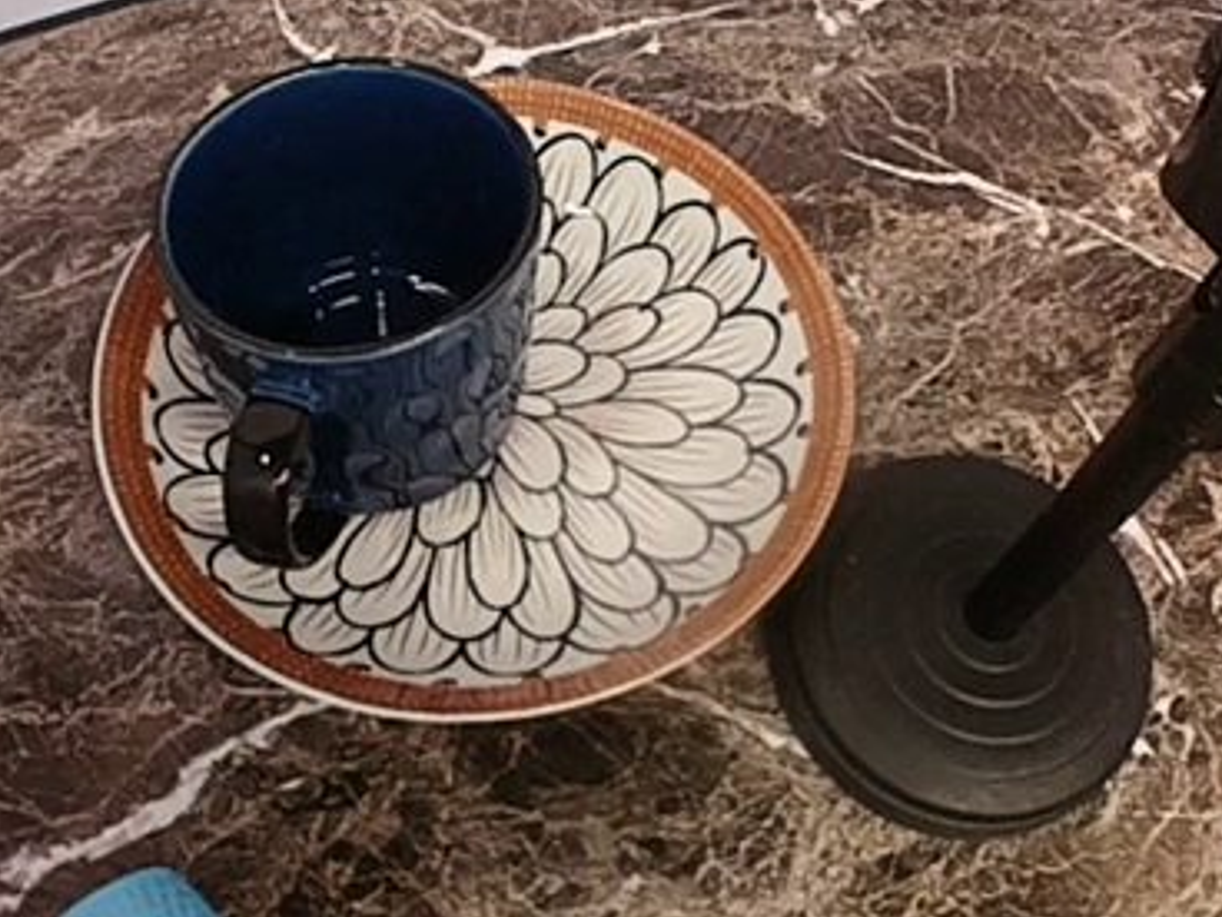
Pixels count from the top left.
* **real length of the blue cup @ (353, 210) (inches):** 4
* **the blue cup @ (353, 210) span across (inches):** 3
